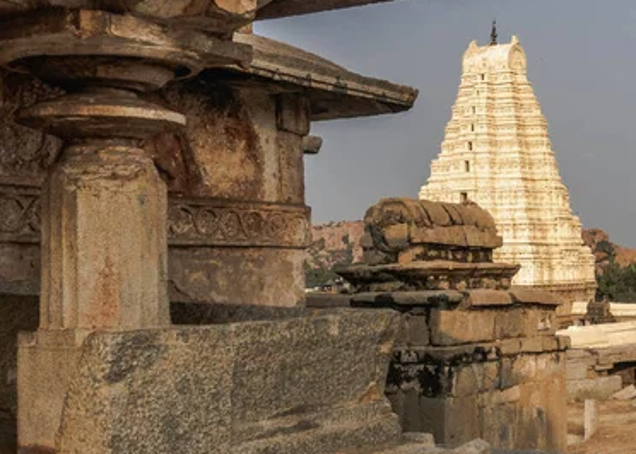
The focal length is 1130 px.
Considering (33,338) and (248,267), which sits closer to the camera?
(33,338)

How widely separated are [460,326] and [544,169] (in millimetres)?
29522

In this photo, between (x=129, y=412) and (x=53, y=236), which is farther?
(x=53, y=236)

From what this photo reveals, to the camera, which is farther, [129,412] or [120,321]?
[120,321]

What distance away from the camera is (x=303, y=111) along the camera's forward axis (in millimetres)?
5840

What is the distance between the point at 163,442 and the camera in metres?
2.54

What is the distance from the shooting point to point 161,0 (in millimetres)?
3025

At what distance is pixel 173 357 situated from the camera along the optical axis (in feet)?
8.39

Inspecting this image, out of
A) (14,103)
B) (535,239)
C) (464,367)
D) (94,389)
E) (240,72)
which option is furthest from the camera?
(535,239)

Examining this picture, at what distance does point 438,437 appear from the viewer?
27.1 feet

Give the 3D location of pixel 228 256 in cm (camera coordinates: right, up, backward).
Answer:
(-43, -14, -541)

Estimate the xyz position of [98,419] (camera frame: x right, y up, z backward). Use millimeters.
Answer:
(-479, -419, -2426)

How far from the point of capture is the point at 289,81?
533cm

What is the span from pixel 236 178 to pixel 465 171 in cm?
3239

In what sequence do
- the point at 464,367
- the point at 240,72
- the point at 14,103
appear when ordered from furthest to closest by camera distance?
the point at 464,367, the point at 240,72, the point at 14,103

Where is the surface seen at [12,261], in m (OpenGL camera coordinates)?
(-1.14, -0.13, -4.15)

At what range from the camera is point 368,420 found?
127 inches

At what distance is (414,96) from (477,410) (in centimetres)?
322

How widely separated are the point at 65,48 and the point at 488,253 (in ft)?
24.7

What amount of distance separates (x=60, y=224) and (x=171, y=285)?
6.93ft

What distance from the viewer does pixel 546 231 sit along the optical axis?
37.1 metres

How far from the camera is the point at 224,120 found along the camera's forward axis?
5392 mm

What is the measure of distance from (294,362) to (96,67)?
96 cm
